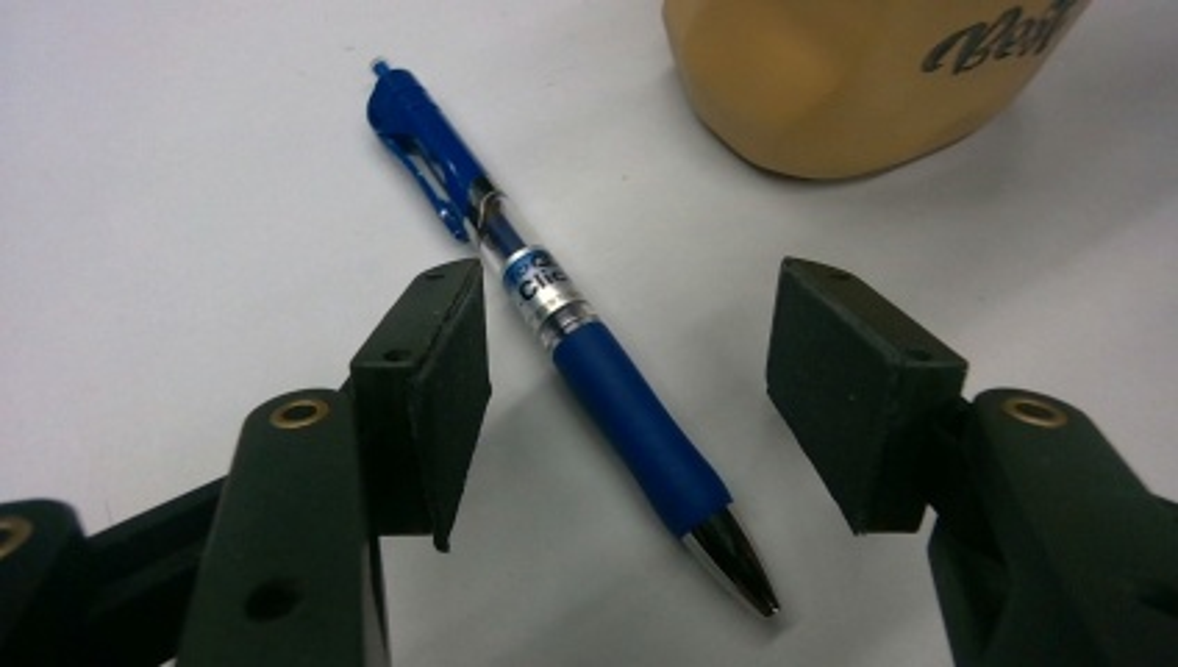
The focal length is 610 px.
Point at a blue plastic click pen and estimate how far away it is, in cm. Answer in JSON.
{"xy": [584, 346], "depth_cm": 10.7}
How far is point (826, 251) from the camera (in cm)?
12.5
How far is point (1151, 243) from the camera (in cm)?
12.1
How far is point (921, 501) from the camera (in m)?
0.074
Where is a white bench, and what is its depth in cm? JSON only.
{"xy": [168, 179], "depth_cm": 14.7}
